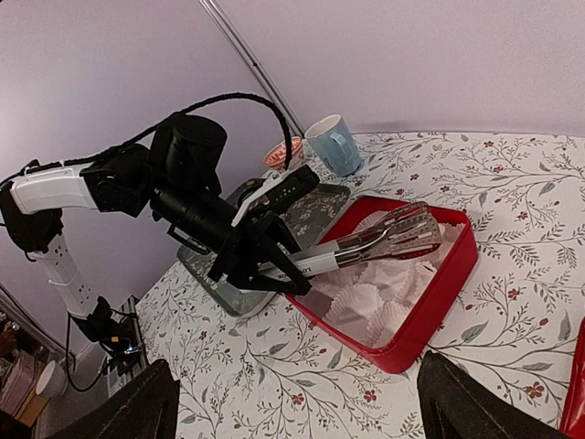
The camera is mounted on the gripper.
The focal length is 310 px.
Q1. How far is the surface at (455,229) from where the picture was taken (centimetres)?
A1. approximately 32.9 centimeters

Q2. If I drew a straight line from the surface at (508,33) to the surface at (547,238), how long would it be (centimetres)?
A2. approximately 30.2 centimeters

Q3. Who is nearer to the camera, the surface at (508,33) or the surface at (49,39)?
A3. the surface at (508,33)

